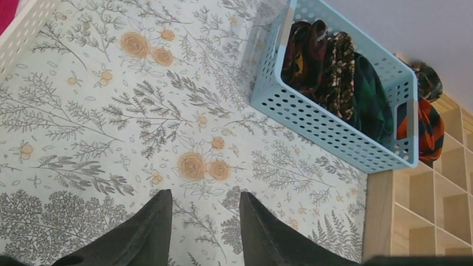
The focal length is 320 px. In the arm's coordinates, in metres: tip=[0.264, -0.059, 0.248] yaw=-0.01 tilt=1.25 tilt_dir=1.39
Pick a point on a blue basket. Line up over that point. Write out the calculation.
Blue basket: pixel (280, 102)
Going straight down, the gripper lands at: (111, 241)
Offset right in the image ≈ 0.208 m
Offset up in the image ≈ 0.199 m
Image right, in the arm's axes = (cos(yaw), sin(yaw)) = (cos(-0.01), sin(-0.01)) = (1.000, -0.010)
Image up, in the arm's axes = (-sin(yaw), cos(yaw)) = (0.010, 1.000)
Move = offset right × image right + offset up × image up = 0.208 × (1.000, -0.010) + 0.199 × (0.010, 1.000) = (0.210, 0.197) m
New position = tip + move = (0.264, -0.059) + (0.210, 0.197) = (0.474, 0.138) m
Distance to move = √(0.210² + 0.197²) = 0.288 m
Lined up before the move (within 0.02 m)? 0.288 ≥ 0.02, so no
